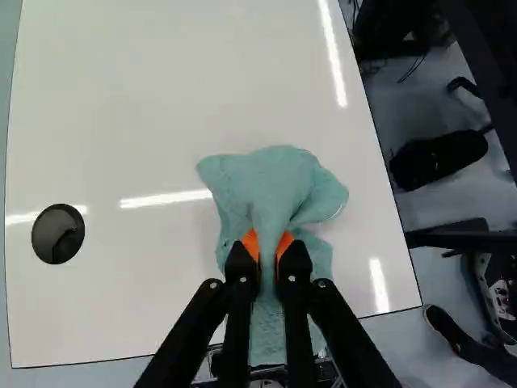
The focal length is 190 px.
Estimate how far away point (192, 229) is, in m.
0.280
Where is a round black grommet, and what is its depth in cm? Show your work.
Position in the image: (58, 234)
Opposite edges: (58, 204), (58, 263)
Apparent size = 263 - 204 = 59 px
Actual size ≈ 9.0 cm
Depth = focal length * actual size / apparent size = 190 * 9.0 / 59 = 29.0 cm
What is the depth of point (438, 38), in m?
1.137
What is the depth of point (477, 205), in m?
1.058
